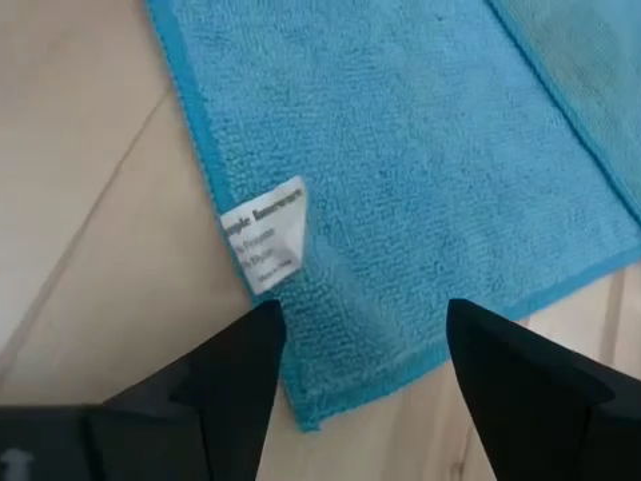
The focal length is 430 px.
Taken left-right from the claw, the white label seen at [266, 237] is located 1 in left.
